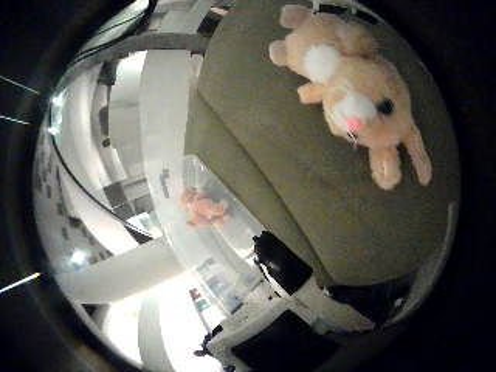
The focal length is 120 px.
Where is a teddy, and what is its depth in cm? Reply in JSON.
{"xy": [203, 211], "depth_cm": 22.5}
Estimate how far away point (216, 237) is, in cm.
19.2
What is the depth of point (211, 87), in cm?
24.5
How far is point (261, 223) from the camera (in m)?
0.255
